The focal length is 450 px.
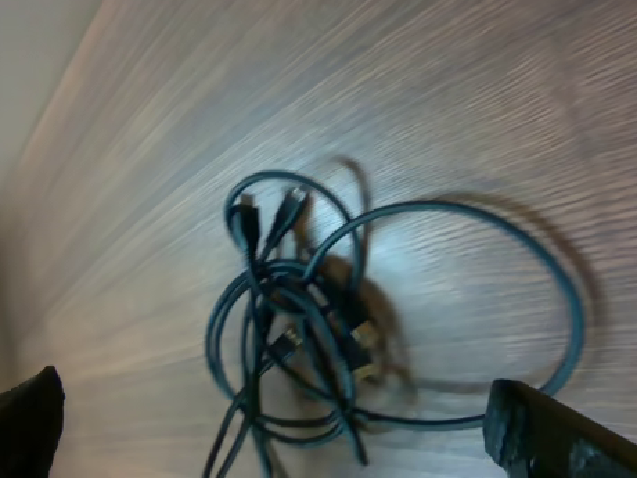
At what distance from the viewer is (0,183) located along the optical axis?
768mm

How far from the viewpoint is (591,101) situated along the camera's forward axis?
0.197 meters

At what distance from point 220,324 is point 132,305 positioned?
18.0cm

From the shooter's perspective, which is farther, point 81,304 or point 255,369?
point 81,304

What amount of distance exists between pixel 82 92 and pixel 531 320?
52.5 cm

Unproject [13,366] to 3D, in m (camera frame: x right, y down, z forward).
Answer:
(-0.646, 0.270, 0.894)

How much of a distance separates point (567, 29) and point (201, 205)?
0.938ft

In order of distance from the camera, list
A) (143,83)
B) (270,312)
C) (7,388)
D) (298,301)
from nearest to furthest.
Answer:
(298,301), (270,312), (143,83), (7,388)

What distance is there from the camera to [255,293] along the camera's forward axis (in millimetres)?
319

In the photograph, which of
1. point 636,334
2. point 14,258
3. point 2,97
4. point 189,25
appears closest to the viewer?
point 636,334

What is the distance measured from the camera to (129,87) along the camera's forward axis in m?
0.438

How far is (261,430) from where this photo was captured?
0.356 metres

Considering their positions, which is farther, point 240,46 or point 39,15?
point 39,15

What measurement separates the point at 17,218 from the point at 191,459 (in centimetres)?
55.6

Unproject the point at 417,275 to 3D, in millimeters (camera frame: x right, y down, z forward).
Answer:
(55, 20, 260)

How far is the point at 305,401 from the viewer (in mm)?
333

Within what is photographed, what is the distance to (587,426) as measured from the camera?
0.076 m

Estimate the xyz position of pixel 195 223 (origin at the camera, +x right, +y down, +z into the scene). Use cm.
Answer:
(-11.0, -1.3, 39.3)

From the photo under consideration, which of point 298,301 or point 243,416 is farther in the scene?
point 243,416

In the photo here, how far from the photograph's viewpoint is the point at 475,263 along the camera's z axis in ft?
0.781

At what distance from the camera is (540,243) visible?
0.217m

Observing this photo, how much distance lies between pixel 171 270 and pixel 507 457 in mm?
386

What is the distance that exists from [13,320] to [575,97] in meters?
0.996
